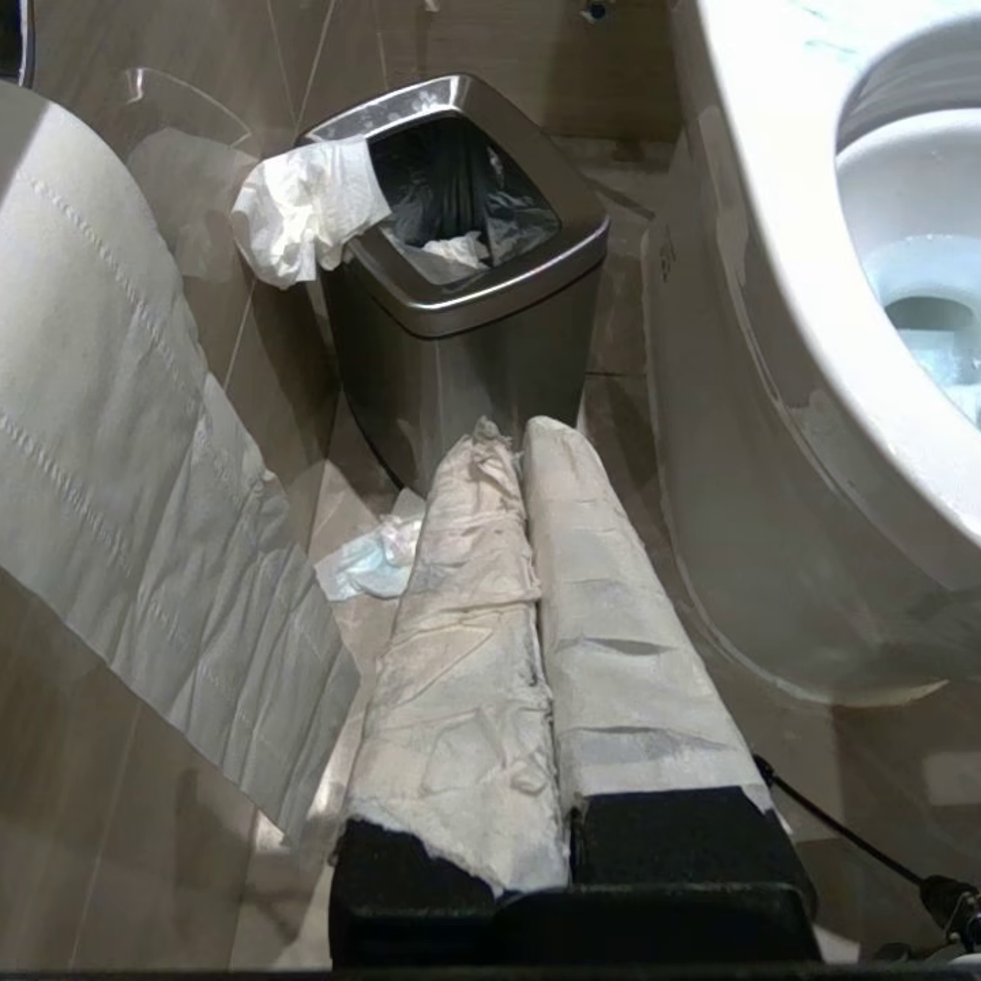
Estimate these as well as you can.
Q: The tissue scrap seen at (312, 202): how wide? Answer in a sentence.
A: The breadth of the tissue scrap seen at (312, 202) is about 10.8 centimeters.
